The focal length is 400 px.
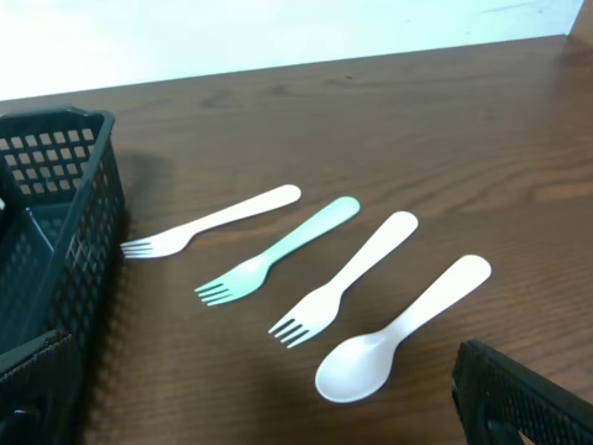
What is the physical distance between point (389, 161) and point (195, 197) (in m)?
0.19

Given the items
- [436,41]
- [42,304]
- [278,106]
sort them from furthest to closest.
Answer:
1. [436,41]
2. [278,106]
3. [42,304]

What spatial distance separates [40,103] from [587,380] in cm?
64.4

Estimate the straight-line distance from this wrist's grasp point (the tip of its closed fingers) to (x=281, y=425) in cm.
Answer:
14.7

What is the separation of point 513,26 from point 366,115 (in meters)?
0.34

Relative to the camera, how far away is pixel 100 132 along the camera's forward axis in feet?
0.96

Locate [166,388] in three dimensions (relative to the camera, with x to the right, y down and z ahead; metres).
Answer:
(-0.078, 0.100, 0.234)

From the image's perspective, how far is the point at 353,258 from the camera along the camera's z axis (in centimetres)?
30.8

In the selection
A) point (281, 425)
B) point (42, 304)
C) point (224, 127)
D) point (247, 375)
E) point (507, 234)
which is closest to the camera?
point (42, 304)

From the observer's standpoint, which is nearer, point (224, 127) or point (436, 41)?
point (224, 127)

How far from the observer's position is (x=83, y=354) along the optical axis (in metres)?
0.23

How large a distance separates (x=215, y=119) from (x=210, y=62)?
141 mm

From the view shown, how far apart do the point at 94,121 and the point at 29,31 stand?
11.66 inches

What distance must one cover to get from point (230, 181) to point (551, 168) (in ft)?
0.98

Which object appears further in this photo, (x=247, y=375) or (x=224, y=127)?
(x=224, y=127)

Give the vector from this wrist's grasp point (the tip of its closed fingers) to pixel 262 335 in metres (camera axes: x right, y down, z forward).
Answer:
(-0.014, 0.039, 0.167)

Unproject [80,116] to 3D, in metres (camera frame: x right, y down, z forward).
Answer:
(-0.176, -0.086, 0.313)

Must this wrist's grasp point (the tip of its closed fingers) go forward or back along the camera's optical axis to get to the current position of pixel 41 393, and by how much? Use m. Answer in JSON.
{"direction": "back", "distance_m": 0.017}

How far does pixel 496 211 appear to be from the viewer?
0.35 metres

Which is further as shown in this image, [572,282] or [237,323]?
[572,282]

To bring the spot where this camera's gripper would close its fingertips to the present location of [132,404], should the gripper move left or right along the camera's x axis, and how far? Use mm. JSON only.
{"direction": "left", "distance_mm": 88}

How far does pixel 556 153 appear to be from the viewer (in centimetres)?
40.8

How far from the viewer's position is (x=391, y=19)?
0.58m

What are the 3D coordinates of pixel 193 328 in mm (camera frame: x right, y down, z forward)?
(-70, 71, 265)

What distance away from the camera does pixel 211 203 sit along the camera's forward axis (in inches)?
14.20

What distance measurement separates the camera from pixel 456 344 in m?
0.26

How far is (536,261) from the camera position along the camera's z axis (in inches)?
12.05
